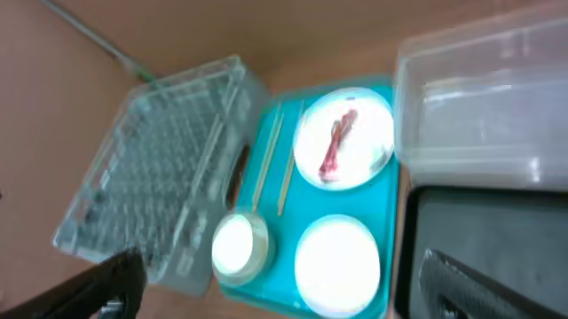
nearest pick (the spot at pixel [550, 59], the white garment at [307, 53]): no white garment visible
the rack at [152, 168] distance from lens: 785mm
